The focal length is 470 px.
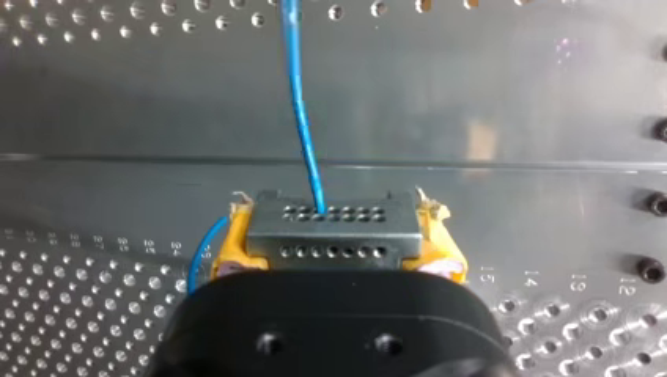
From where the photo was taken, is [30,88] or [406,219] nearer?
[406,219]

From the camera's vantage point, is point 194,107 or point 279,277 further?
point 194,107

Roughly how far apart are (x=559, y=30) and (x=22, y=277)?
0.382m

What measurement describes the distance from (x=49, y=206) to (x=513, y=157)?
297 mm

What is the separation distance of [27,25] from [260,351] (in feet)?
1.012

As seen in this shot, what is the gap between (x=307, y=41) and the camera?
0.782 ft

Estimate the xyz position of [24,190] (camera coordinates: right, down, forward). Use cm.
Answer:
(-21.4, -0.7, 32.7)

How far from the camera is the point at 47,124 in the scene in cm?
30.5

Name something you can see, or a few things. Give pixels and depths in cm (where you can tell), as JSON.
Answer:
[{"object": "blue cable", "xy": [301, 102]}, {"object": "metal connector", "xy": [331, 220], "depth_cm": 12.0}]

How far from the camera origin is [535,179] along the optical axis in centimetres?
22.3

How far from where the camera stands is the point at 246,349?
0.239ft

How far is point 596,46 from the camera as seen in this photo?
0.201m

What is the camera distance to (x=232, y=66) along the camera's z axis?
0.255 meters

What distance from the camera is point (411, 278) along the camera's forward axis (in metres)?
0.088

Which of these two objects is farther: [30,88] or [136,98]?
[30,88]

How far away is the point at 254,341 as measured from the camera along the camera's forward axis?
0.074 meters

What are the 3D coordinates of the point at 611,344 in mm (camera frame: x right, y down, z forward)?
(135, 70, 233)
